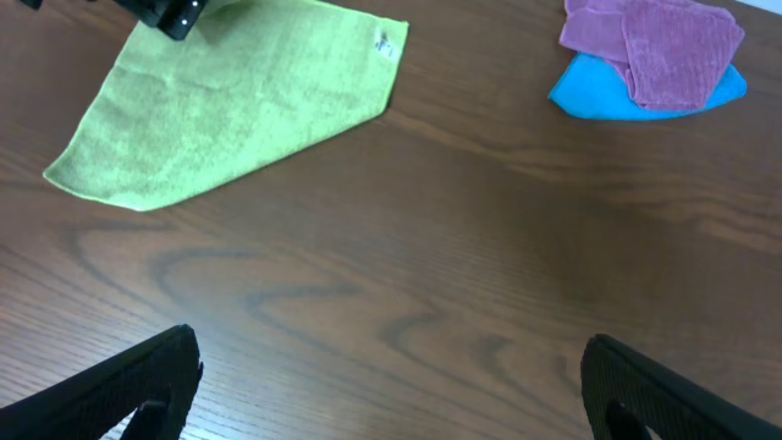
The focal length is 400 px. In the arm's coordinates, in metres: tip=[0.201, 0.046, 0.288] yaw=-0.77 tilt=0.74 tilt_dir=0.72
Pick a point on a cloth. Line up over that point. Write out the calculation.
Cloth: pixel (215, 102)
Where the gripper would land: (365, 348)
Offset right in the picture ≈ -0.171 m
Offset up in the picture ≈ 0.257 m
Picture right, in the arm's axes = (cos(yaw), sin(yaw)) = (cos(-0.77), sin(-0.77)) = (0.718, -0.696)
Picture up, in the arm's axes = (-sin(yaw), cos(yaw)) = (0.696, 0.718)
Move = offset right × picture right + offset up × picture up = -0.171 × (0.718, -0.696) + 0.257 × (0.696, 0.718) = (0.056, 0.304) m
New position = tip + move = (0.201, 0.046) + (0.056, 0.304) = (0.257, 0.350) m
Length of the move = √(0.056² + 0.304²) = 0.309 m
Lined up already (within 0.02 m)? 0.309 ≥ 0.02, so no
